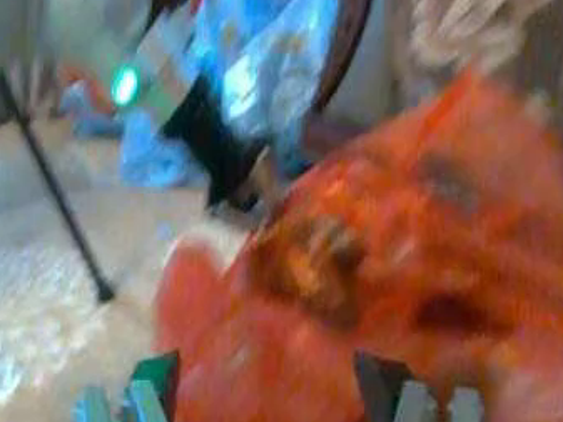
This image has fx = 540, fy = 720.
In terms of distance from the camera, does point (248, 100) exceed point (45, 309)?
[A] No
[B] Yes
[B] Yes
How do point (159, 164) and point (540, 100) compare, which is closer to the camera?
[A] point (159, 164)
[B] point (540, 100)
[B] point (540, 100)
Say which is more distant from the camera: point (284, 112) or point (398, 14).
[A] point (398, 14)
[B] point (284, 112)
[B] point (284, 112)
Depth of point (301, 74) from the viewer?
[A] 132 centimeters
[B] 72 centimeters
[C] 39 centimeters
[A] 132 centimeters
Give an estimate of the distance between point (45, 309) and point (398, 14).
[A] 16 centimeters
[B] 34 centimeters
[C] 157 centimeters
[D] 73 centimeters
[D] 73 centimeters
